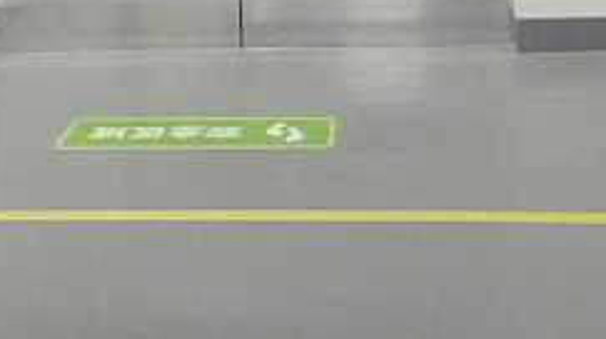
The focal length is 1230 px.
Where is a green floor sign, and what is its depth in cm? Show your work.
Position in the image: (91, 130)
Endpoints: (66, 133), (335, 133)
Apparent size = 335 − 66 = 269 px
Actual size ≈ 72.6 cm
Distance = focal length × actual size / apparent size = 1230 × 72.6 / 269 = 332.0 cm
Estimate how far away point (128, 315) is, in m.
2.257
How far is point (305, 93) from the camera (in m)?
3.557
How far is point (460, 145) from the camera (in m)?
3.049
